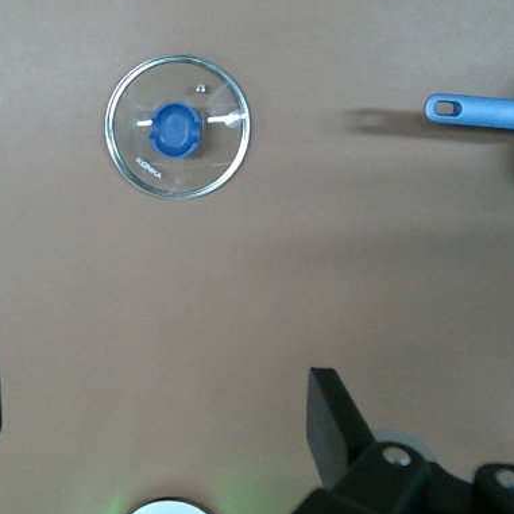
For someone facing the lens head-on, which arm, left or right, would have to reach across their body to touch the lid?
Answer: left
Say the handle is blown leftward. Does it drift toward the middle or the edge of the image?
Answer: the middle
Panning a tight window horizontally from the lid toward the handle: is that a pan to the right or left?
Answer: right
